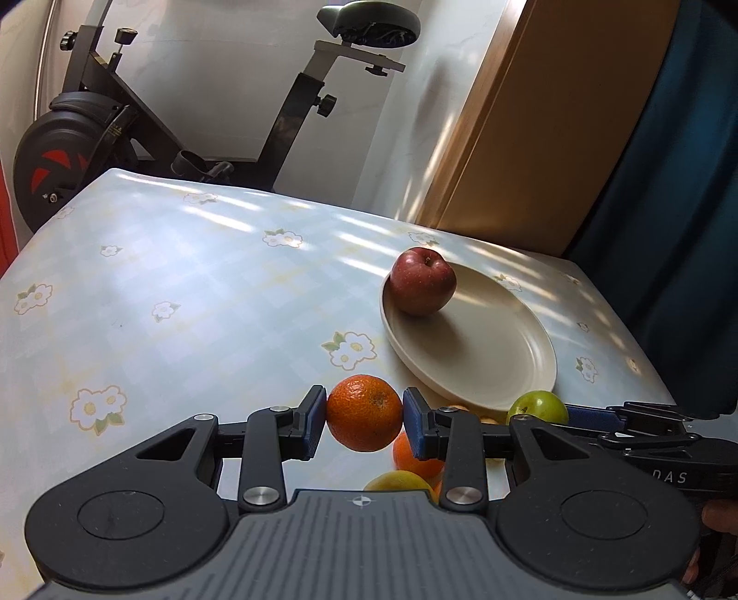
**Say the depth of point <440, 198>. Answer in centimeters.**
about 53 cm

**For this image, determine the depth of point <162, 95>. Answer in centimeters.**
about 76 cm

**Between point <565, 129> and point <304, 88>, which is nearer the lens?**
point <565, 129>

